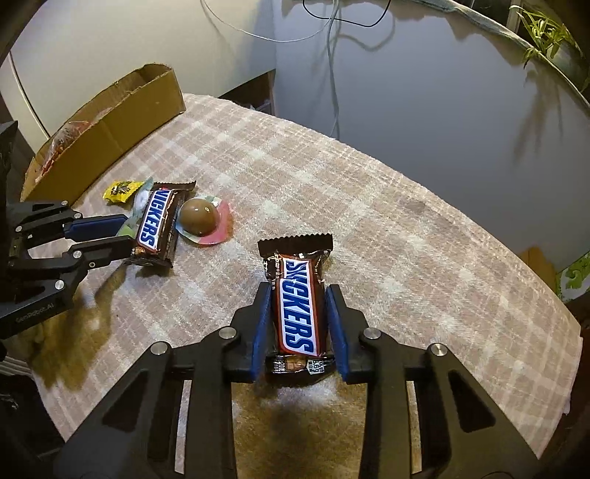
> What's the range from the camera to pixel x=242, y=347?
7.3 cm, roughly.
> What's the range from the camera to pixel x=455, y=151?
43.3 cm, roughly.
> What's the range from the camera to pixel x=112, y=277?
13.4 cm, roughly.
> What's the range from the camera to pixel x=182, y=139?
20.7 cm, roughly.
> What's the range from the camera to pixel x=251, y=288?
13.3 cm, roughly.
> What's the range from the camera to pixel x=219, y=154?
19.0 cm, roughly.
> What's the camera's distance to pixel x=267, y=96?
About 67.9 cm from the camera.
